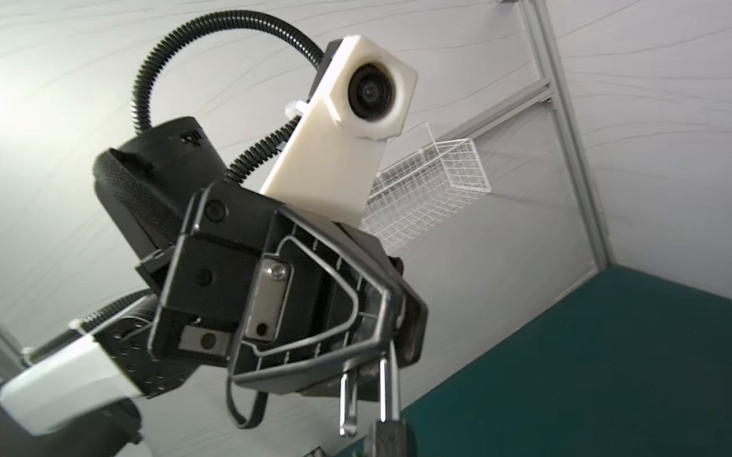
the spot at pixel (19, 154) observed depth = 60.9 centimeters
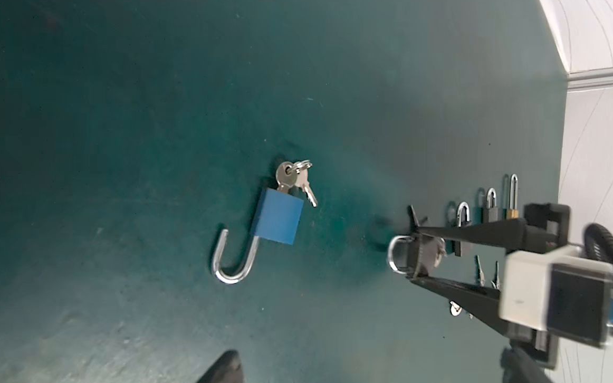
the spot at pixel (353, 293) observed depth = 25.6 centimeters
